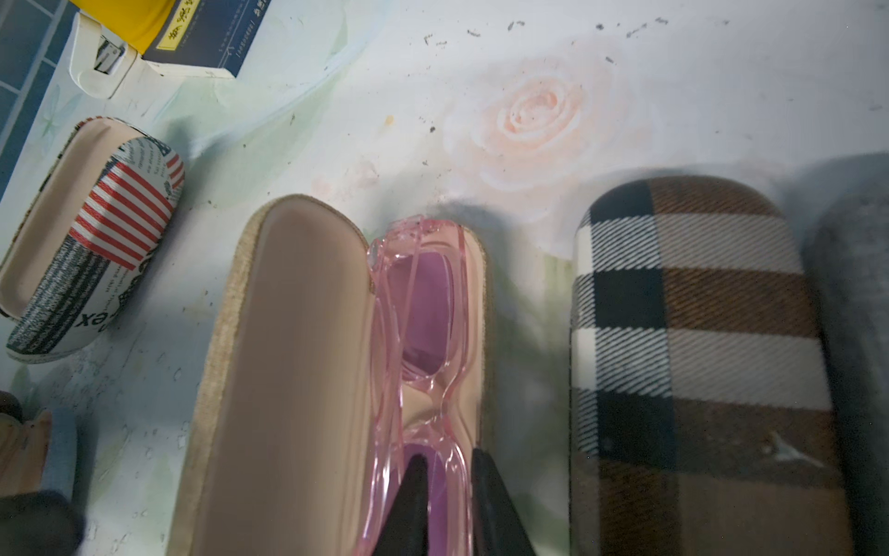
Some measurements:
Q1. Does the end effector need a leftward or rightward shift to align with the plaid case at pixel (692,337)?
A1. Right

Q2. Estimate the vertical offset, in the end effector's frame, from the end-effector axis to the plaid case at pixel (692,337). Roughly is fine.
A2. Up 0.04m

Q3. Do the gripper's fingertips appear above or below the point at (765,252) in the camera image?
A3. Below

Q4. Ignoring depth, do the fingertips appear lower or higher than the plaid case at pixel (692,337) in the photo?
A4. Lower

